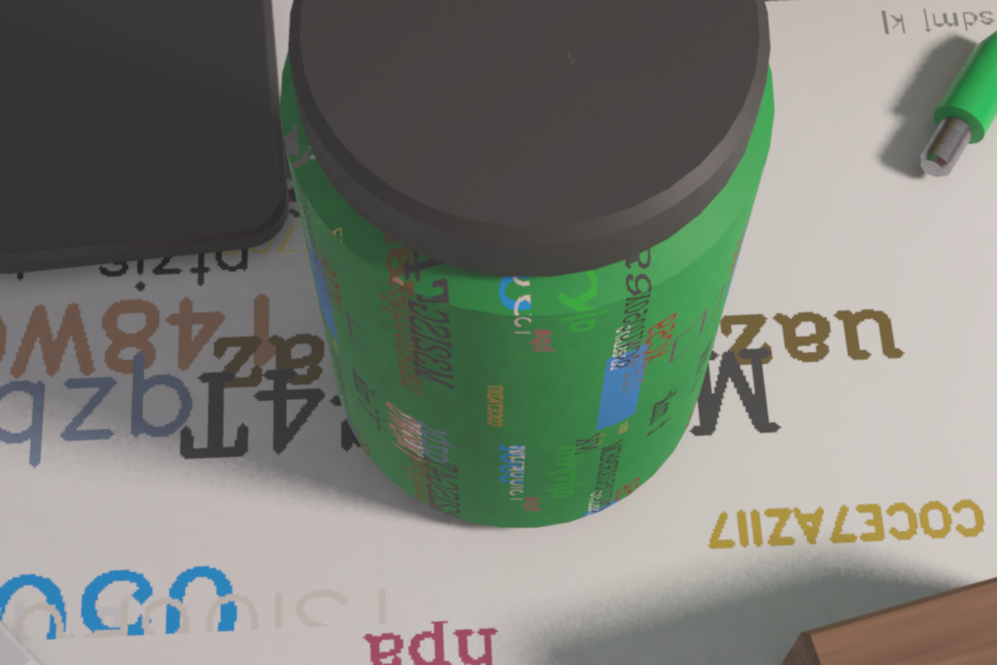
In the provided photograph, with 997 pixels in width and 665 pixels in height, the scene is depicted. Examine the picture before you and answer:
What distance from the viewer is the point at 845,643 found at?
320mm

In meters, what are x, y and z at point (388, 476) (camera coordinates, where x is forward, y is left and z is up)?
(0.376, 0.024, -0.031)

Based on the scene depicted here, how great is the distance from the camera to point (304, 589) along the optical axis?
1.222 ft

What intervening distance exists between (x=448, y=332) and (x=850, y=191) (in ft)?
0.529

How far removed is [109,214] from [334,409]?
0.228 feet

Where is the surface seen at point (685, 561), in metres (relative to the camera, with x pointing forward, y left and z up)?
(0.375, -0.040, -0.049)

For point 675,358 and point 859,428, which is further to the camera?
point 859,428

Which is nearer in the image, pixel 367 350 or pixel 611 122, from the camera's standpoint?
pixel 611 122

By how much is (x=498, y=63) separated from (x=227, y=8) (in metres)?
0.172

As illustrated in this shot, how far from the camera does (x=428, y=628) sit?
14.53 inches

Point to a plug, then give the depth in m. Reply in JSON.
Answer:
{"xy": [963, 110], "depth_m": 0.407}

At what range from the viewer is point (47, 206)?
40.1cm

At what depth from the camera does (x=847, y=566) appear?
1.230ft

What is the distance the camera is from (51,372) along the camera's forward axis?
0.393 m

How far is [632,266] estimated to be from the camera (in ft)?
0.895

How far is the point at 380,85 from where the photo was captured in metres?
0.267

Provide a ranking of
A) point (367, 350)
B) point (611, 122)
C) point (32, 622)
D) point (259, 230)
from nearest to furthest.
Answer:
point (611, 122) < point (367, 350) < point (32, 622) < point (259, 230)

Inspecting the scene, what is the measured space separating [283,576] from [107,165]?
0.348 ft
